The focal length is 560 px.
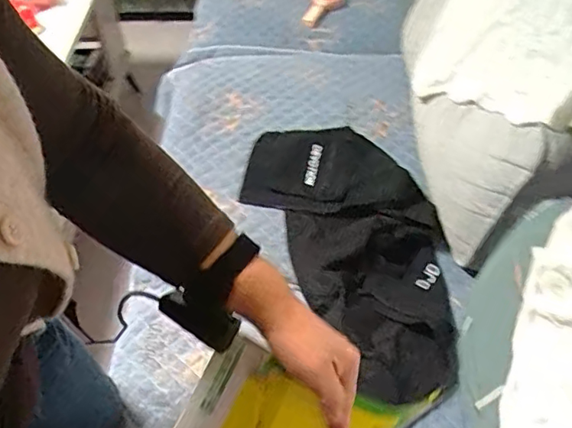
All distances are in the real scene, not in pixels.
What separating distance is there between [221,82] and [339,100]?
295 mm

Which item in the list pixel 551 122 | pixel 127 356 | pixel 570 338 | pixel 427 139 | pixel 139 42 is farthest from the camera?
pixel 139 42

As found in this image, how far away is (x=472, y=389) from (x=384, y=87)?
0.754 metres

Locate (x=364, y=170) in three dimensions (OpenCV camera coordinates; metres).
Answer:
(0.163, -0.092, 1.176)

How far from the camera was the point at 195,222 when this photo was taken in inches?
17.89

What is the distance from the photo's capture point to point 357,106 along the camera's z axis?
52.35 inches

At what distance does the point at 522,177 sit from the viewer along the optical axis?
34.80 inches

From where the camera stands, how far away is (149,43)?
2008 mm

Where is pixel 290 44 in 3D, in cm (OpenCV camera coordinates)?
(1.1, -45.6, 152.2)

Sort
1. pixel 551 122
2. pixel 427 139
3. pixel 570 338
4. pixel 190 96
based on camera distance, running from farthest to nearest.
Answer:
pixel 190 96 > pixel 427 139 > pixel 551 122 > pixel 570 338

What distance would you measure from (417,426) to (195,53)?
1.099 metres

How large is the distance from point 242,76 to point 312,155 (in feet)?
1.068

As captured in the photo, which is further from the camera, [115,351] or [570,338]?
[115,351]

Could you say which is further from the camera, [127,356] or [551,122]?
[127,356]

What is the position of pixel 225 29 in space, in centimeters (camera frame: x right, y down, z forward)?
(-17.7, -54.6, 166.9)

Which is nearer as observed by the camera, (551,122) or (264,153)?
(551,122)

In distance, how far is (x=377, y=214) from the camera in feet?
3.707

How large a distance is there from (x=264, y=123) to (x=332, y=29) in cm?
40.5

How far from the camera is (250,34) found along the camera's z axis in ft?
5.255

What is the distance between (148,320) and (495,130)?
0.686m

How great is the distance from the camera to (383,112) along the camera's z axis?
133.1 cm

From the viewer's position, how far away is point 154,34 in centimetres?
203.1

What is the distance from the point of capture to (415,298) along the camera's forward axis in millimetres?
1038
